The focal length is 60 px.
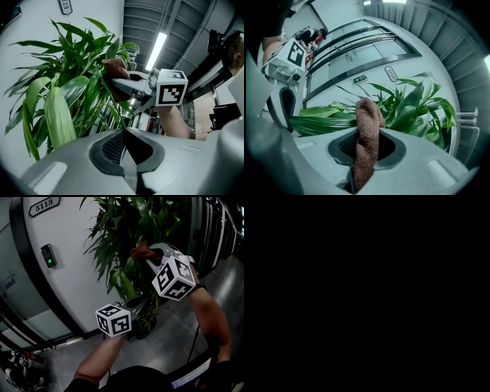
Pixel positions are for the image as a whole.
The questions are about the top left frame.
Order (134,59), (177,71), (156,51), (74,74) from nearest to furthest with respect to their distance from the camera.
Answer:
(177,71) < (74,74) < (156,51) < (134,59)

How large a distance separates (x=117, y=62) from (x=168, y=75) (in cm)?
12.5

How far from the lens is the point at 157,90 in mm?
113

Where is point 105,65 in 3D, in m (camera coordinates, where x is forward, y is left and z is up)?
(0.150, 0.045, 0.083)

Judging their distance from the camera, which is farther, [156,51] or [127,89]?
[156,51]

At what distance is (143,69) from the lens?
90.22 inches

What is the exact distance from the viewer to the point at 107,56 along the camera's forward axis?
0.737 ft

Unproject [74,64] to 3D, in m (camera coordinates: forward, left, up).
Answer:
(0.219, 0.206, 0.143)

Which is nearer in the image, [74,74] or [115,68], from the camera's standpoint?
[115,68]

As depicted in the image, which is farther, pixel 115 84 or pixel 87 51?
pixel 87 51

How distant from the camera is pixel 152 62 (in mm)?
1654

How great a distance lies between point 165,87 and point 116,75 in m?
0.124

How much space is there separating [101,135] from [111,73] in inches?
5.72

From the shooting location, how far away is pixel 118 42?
22.7cm

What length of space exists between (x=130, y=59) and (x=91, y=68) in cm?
177.4

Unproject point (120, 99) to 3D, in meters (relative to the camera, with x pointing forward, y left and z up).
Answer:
(0.192, 0.005, -0.006)

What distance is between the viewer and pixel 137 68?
7.750 ft

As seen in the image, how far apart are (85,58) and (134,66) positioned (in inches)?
78.54

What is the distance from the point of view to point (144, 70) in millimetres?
2333

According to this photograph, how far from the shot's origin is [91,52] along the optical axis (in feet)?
0.775

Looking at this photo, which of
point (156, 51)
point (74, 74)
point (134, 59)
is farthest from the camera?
point (134, 59)

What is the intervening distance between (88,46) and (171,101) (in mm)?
375

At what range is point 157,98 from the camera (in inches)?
4.87
